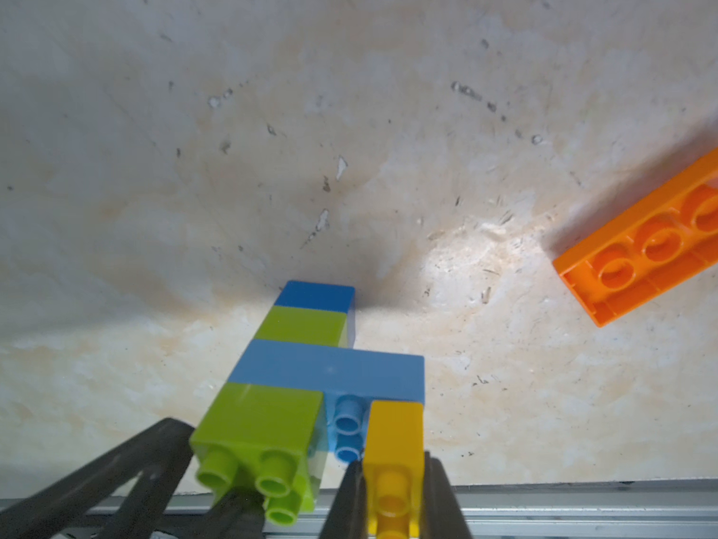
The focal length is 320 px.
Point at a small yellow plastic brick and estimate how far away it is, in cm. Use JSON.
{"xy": [395, 459], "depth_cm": 7.4}
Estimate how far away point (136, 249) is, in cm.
14.9
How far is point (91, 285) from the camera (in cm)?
16.2
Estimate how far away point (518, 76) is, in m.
0.102
